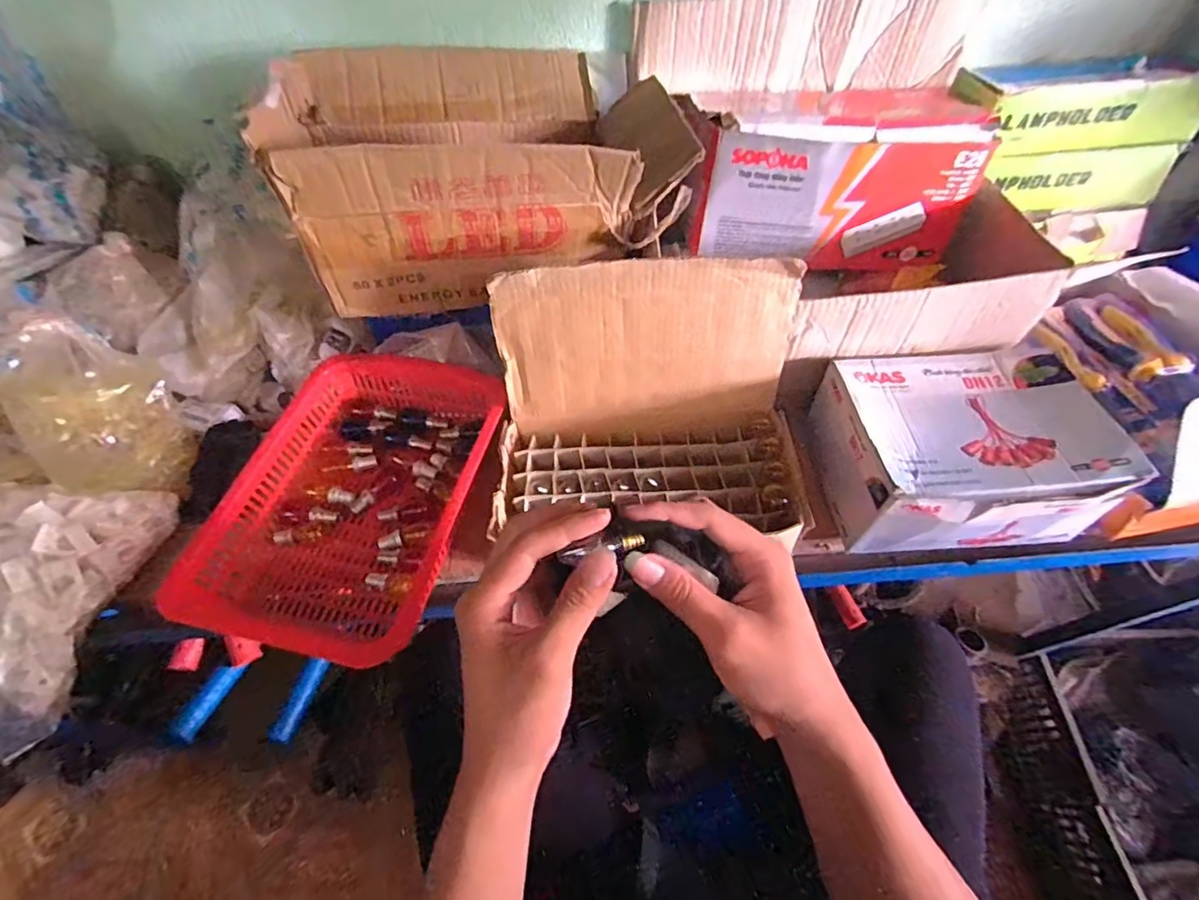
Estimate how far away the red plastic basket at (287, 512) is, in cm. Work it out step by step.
Endpoints: (390, 354), (271, 646)
Real span ≈ 29.1 cm
Span in the image = sqrt((390 - 271)^2 + (646 - 354)^2) = 315 px
Focal length ≈ 540 px
Distance = focal length * real span / span in the image = 540 * 29.1 / 315 = 49.9 cm
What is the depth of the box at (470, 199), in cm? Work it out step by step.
Endpoints: (247, 146), (701, 146)
Real span ≈ 41.8 cm
Span in the image = 701 - 247 = 454 px
Distance = focal length * real span / span in the image = 540 * 41.8 / 454 = 49.7 cm
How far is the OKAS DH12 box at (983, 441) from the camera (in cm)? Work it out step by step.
Endpoints: (814, 469), (1144, 452)
Real span ≈ 28.6 cm
Span in the image = sqrt((1144 - 814)^2 + (469 - 452)^2) = 330 px
Distance = focal length * real span / span in the image = 540 * 28.6 / 330 = 46.8 cm
